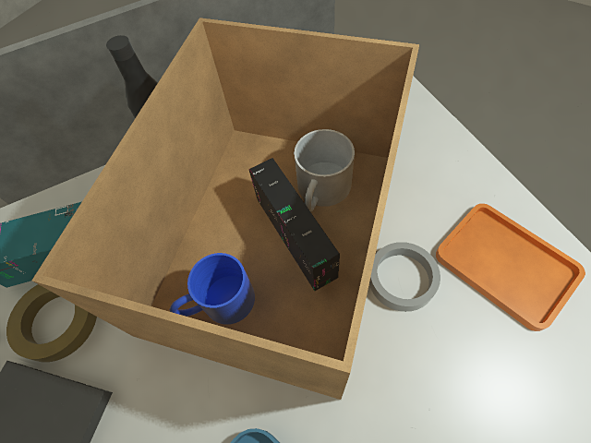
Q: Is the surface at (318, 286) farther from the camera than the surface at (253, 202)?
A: no
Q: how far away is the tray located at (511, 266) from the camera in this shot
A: approx. 565 mm
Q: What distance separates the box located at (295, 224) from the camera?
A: approx. 525 mm
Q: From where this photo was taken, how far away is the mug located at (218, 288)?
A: approx. 575 mm
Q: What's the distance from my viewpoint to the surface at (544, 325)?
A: approx. 510 mm
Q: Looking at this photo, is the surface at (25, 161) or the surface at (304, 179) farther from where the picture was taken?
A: the surface at (25, 161)
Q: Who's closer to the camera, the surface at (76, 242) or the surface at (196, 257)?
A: the surface at (76, 242)
